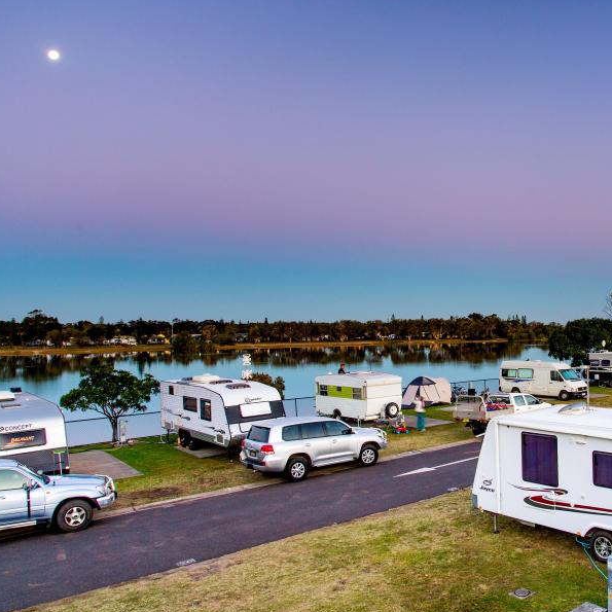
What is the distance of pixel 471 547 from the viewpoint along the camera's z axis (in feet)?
36.9

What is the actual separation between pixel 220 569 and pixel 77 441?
109ft

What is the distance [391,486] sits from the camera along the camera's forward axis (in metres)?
16.5

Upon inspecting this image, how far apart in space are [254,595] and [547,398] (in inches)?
1210

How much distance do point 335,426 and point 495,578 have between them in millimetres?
9495

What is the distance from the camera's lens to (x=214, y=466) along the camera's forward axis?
1952 cm

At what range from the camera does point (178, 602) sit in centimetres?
925

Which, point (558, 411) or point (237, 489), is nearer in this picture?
point (558, 411)

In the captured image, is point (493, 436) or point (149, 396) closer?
point (493, 436)

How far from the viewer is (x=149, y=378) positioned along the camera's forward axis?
25453 millimetres

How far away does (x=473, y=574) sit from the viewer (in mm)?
9968

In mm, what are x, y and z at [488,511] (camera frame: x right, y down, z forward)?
(3702, 4212, 12127)

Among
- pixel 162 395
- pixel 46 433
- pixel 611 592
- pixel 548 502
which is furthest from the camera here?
pixel 162 395

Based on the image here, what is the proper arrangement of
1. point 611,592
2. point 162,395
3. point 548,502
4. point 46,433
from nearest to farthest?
point 611,592
point 548,502
point 46,433
point 162,395

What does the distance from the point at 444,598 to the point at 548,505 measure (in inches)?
120

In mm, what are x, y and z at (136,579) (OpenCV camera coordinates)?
(-3046, 4916, 10403)

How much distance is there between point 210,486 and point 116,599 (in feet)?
24.8

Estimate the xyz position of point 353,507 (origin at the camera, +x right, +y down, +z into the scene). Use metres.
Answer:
(1.16, 5.02, 14.62)

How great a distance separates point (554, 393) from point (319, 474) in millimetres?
22192

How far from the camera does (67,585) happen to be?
1020cm

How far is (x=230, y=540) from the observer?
1239 cm

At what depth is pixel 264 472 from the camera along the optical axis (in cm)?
1761
